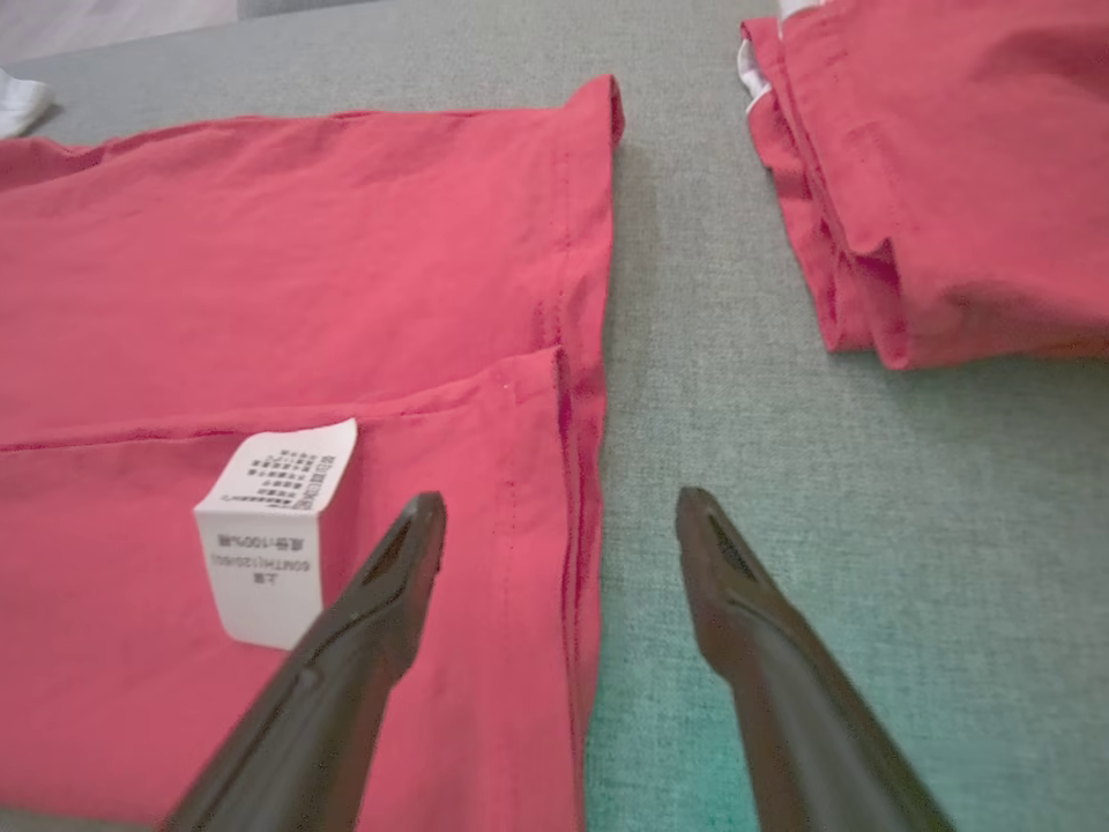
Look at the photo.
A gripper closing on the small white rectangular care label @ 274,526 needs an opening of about 2.6 cm.
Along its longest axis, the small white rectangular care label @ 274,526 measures 4.8 cm.
